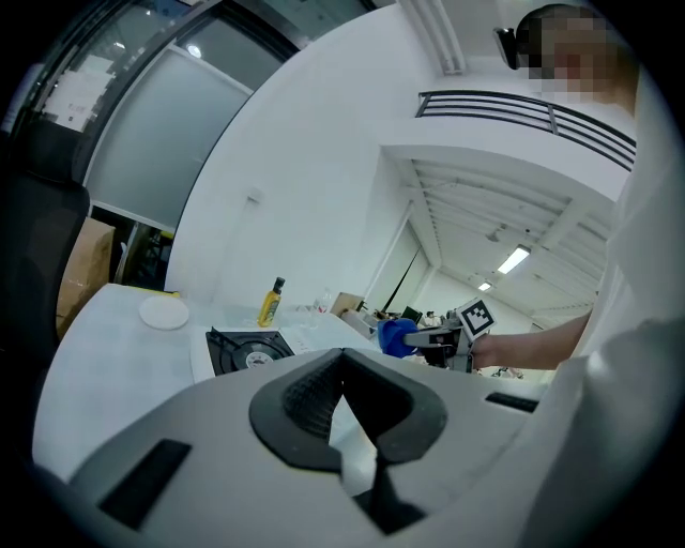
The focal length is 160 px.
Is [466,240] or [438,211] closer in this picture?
[438,211]

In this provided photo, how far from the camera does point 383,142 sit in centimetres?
145.3

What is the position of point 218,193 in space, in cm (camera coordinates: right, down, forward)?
(-73.2, -47.2, 78.9)

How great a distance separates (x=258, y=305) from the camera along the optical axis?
4.256ft

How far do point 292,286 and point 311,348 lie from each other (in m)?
1.061

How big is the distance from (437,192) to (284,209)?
7.328ft

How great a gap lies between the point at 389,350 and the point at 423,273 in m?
5.422

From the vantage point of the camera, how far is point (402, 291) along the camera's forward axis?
4.342m

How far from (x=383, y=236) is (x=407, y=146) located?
3.854 ft

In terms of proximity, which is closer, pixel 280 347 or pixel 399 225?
pixel 280 347

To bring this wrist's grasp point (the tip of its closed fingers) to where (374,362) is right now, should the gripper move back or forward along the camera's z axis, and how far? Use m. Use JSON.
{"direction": "back", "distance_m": 0.023}

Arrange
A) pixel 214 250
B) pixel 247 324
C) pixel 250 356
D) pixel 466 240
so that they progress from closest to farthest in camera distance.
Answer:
pixel 250 356, pixel 247 324, pixel 214 250, pixel 466 240

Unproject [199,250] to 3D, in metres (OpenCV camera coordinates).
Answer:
(-0.892, -0.127, 0.836)

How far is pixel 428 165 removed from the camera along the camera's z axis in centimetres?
169.4

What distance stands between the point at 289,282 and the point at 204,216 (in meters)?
0.853

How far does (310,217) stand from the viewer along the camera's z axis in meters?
1.311

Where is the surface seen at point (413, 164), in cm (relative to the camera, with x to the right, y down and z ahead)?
(98.7, -143.0, 182.3)

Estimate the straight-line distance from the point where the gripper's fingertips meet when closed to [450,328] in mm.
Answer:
280

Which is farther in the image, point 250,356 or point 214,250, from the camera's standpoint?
point 214,250

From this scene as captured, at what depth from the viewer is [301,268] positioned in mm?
1455

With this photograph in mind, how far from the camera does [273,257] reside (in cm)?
123.0

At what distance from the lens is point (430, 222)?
3021mm

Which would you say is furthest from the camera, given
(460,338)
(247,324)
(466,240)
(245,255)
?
(466,240)

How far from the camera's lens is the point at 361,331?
195.7 centimetres

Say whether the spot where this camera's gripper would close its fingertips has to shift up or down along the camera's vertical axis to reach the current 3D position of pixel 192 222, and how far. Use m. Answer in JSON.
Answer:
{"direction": "up", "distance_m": 0.345}

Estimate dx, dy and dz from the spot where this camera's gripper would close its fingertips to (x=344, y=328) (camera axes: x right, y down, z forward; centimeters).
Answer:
(1.8, 29.2, 83.3)

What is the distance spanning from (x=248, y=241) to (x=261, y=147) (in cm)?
64.2
